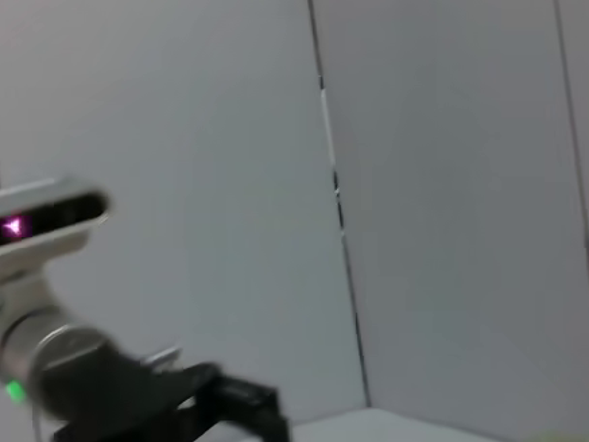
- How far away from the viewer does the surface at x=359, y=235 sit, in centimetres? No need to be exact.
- 102 cm
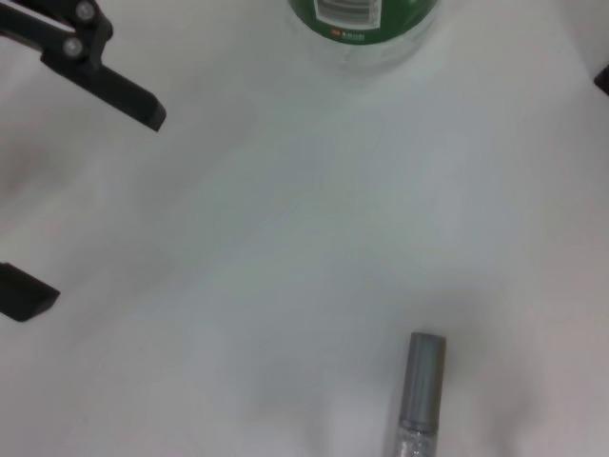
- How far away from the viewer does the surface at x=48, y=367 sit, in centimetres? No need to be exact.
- 23 cm
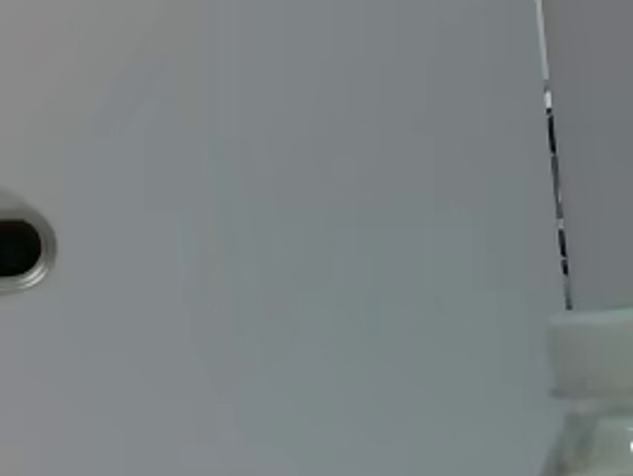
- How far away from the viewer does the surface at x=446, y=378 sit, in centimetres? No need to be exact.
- 94 cm
